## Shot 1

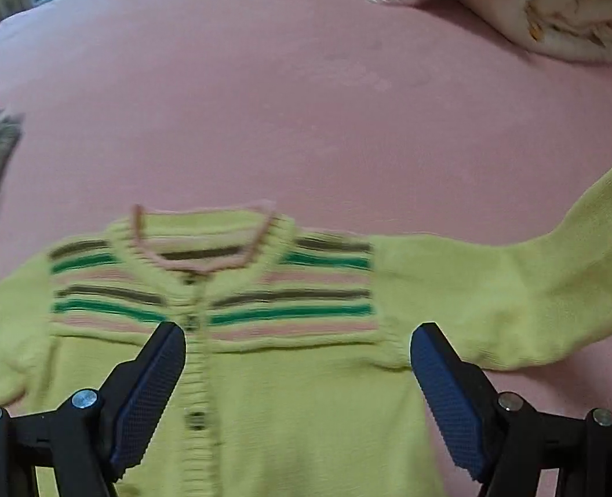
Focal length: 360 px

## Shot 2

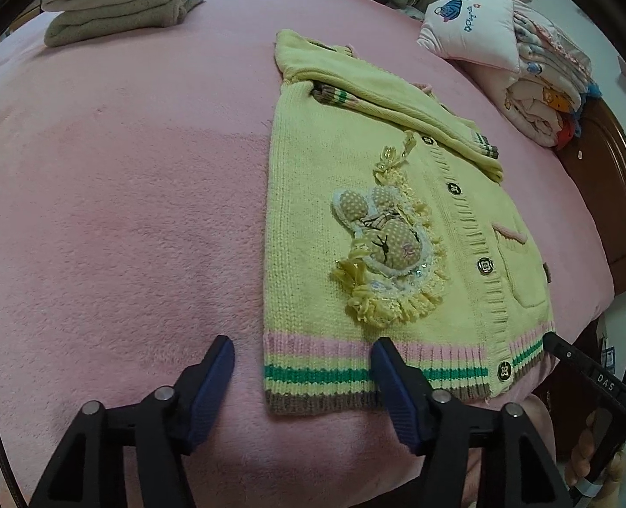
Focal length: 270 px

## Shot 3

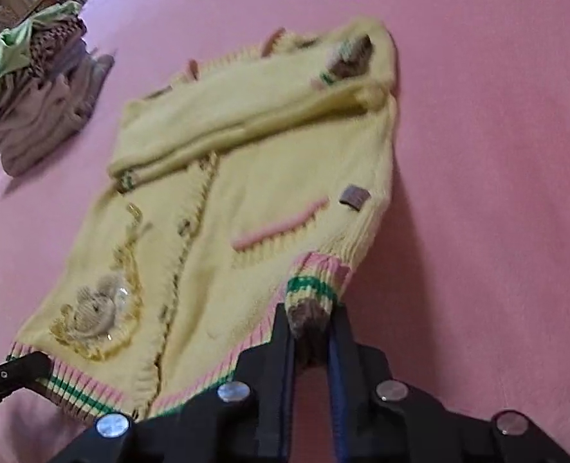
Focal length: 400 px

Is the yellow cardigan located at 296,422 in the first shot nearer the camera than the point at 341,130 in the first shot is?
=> yes
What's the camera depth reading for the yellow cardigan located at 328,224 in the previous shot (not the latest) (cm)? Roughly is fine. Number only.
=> 13
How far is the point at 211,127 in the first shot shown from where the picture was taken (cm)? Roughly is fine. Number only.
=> 38
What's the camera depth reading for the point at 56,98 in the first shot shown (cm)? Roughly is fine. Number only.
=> 43
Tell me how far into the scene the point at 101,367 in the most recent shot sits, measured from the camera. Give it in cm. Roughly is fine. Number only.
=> 26
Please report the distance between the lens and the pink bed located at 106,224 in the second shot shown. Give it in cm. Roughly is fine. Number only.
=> 10
